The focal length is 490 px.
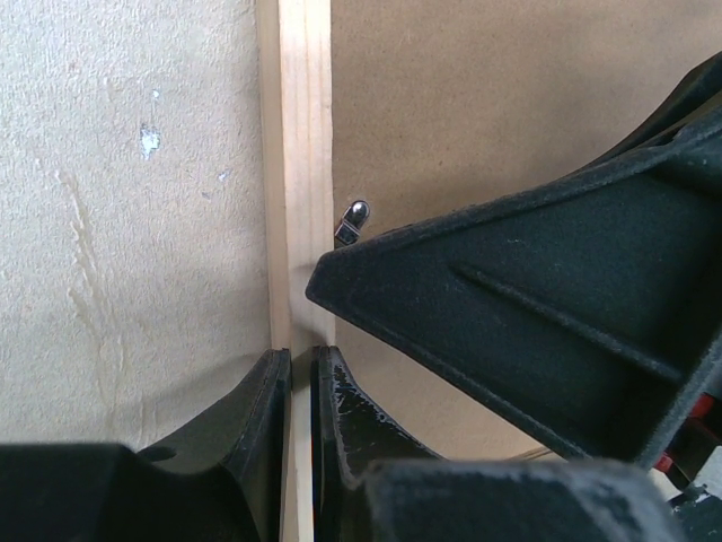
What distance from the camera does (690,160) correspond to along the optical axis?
9.3cm

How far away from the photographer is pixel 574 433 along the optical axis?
10.3 centimetres

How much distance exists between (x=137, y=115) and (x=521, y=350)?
116 mm

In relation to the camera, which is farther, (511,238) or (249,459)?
(511,238)

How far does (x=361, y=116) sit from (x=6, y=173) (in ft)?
0.33

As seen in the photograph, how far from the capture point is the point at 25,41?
4.50 inches

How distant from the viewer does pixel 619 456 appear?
0.318 ft

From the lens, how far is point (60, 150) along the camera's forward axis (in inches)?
4.83

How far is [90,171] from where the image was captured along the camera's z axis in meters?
0.13

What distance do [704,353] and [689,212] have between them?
0.092ft

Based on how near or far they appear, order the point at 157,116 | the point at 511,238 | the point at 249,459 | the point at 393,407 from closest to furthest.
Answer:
the point at 249,459
the point at 511,238
the point at 157,116
the point at 393,407

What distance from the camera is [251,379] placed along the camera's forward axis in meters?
0.11

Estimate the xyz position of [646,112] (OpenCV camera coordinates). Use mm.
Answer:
(121, -67, 214)

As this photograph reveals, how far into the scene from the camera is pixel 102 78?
0.12 m

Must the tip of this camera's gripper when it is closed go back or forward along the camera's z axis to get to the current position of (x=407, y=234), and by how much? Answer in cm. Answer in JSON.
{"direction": "back", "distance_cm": 3.2}

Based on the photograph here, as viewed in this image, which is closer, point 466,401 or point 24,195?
point 24,195

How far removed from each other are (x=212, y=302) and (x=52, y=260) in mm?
46

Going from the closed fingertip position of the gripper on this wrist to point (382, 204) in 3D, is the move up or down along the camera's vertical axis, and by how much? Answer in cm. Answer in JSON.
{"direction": "up", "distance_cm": 4.8}

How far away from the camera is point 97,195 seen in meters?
0.13

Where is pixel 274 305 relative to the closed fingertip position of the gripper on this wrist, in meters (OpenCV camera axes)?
(-0.010, -0.016, 0.004)

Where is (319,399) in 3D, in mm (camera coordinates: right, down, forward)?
(-8, 26, 98)

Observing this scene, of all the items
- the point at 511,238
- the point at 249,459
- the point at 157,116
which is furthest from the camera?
the point at 157,116

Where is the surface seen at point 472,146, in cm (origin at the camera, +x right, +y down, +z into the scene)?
(3.9, -4.4, 17.4)

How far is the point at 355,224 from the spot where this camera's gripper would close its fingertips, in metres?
0.05

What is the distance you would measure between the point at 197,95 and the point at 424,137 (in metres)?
0.07

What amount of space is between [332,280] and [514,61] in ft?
0.37

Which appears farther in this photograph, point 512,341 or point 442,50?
point 442,50
